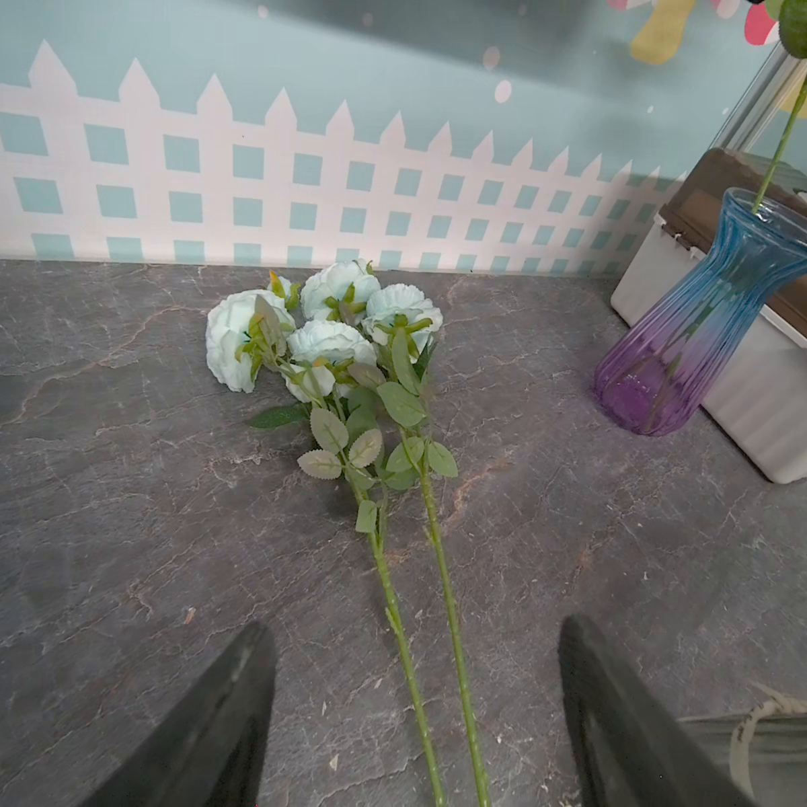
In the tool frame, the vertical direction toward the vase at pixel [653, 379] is down.
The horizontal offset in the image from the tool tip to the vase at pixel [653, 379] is 10 in to the right.
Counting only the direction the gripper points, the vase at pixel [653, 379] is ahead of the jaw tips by 14 in.
